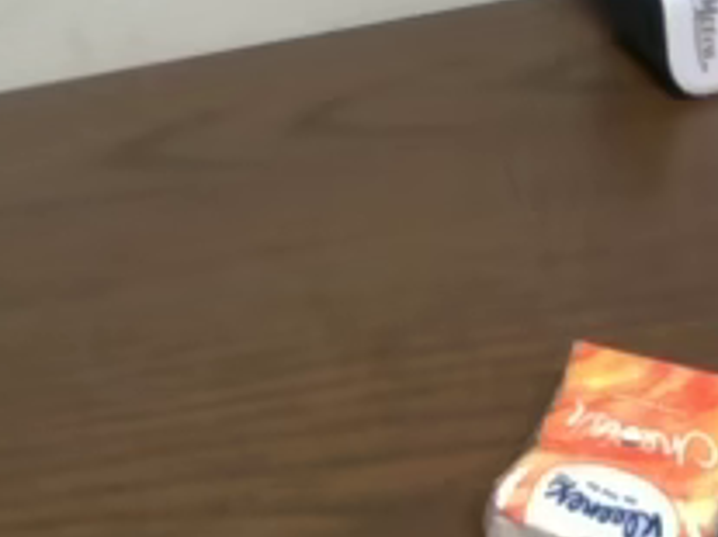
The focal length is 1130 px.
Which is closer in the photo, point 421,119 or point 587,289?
point 587,289

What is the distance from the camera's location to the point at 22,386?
0.41m

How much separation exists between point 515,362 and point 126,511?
0.13m

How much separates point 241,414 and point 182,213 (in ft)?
0.45

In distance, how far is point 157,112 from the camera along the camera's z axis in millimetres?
577

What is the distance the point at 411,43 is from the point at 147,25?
145 millimetres

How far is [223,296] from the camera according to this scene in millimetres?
441

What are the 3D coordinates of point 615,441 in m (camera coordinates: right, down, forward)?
(0.069, 0.046, 0.307)

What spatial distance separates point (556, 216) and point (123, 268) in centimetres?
17.8

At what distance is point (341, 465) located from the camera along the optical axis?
14.08 inches

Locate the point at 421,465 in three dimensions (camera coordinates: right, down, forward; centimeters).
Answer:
(2.0, 6.0, 35.3)

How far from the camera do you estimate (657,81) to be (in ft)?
1.74

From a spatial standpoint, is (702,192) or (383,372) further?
(702,192)

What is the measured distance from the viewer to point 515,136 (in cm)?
50.7

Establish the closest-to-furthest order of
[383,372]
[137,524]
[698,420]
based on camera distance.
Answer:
1. [698,420]
2. [137,524]
3. [383,372]

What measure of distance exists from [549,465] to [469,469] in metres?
0.05

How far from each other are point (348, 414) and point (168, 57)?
318 millimetres

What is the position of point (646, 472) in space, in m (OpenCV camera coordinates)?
(0.076, 0.053, 0.298)

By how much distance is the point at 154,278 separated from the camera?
457 mm

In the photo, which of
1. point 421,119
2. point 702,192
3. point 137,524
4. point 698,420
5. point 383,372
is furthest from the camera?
point 421,119

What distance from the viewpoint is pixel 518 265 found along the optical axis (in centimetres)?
42.9

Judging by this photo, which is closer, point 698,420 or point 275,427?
point 698,420

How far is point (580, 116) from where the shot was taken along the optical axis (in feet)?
1.68
